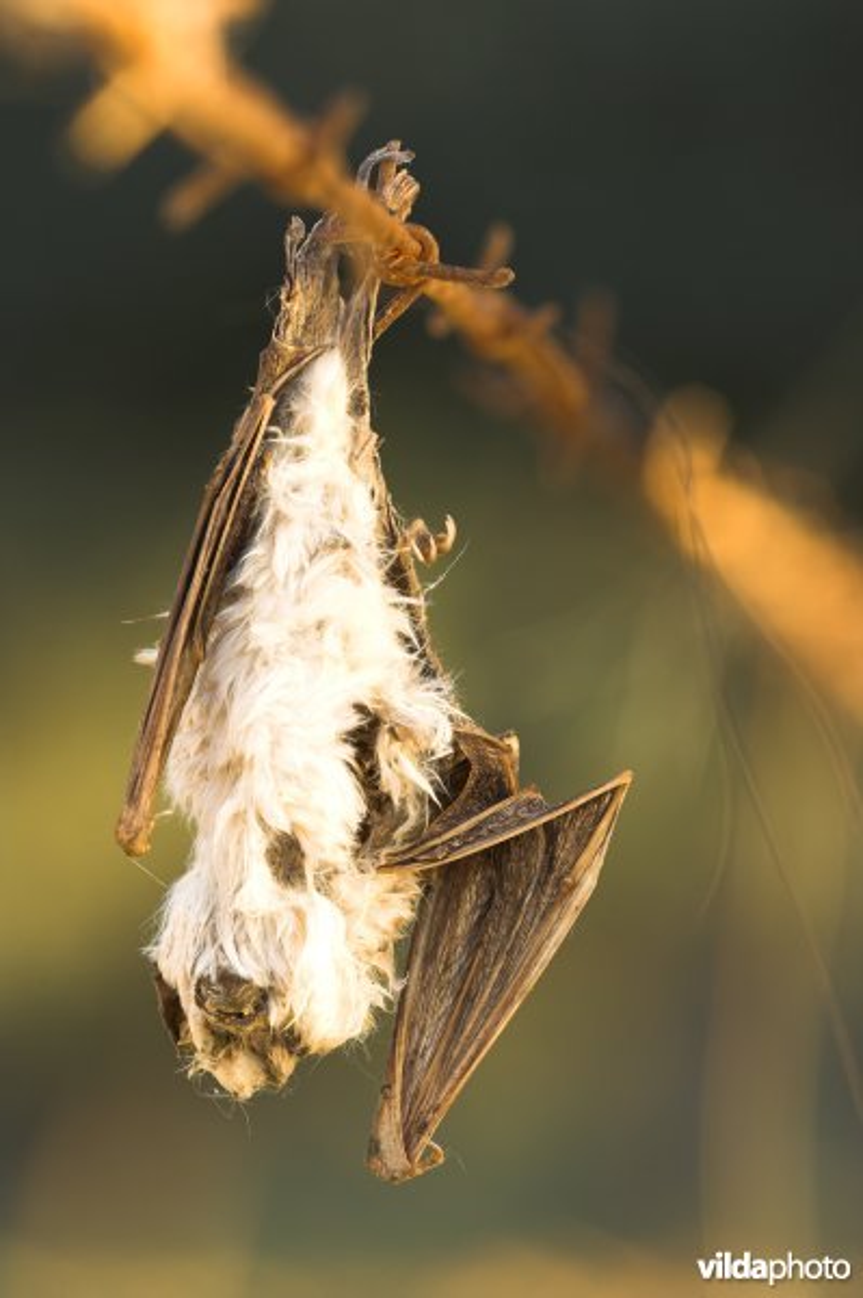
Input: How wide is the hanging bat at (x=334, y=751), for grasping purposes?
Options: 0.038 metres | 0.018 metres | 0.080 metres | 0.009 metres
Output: 0.038 metres
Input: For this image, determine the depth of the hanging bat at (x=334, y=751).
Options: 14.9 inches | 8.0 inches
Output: 8.0 inches
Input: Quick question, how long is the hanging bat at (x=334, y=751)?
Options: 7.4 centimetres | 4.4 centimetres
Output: 7.4 centimetres
